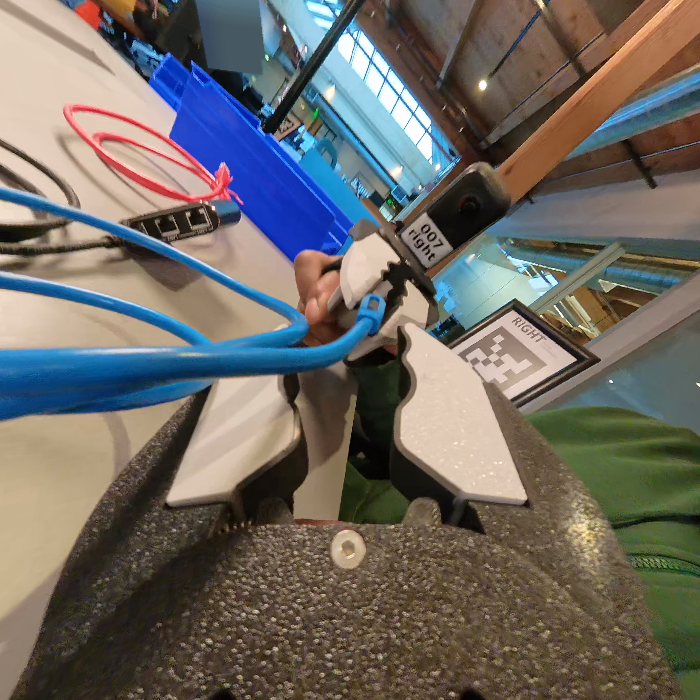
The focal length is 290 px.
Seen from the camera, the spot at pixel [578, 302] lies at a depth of 4.26 m.
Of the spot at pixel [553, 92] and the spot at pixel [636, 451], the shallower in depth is the spot at pixel [636, 451].
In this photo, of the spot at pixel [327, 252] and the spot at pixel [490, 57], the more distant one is the spot at pixel [490, 57].
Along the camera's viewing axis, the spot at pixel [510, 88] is 4.01 m out.
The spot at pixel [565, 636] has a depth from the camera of 0.04 m.
